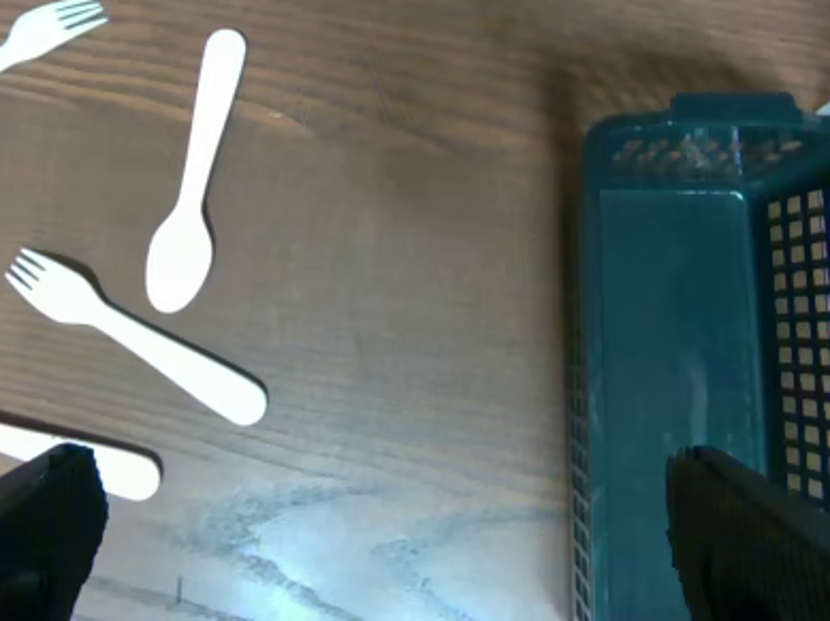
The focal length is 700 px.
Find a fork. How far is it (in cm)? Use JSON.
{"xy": [62, 20], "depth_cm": 39.7}
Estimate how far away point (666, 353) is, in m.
0.367
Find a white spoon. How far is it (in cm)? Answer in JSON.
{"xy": [182, 244], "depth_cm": 37.8}
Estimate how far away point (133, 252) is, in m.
0.379
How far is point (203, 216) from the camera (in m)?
0.382
